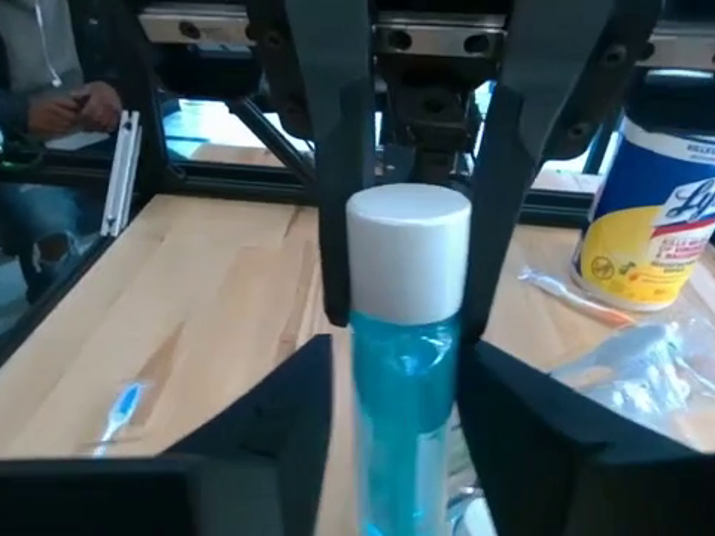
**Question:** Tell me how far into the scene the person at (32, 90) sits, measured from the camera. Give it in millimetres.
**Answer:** About 1082 mm from the camera.

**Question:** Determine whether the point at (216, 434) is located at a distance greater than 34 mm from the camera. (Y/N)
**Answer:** Y

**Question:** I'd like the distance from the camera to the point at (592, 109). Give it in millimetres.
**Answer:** 125 mm, roughly.

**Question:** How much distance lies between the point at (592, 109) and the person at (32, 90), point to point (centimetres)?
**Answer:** They're about 130.2 cm apart.

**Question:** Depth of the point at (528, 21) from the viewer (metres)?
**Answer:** It's about 0.098 m away.

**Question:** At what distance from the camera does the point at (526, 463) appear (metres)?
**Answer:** Somewhere near 0.071 m.

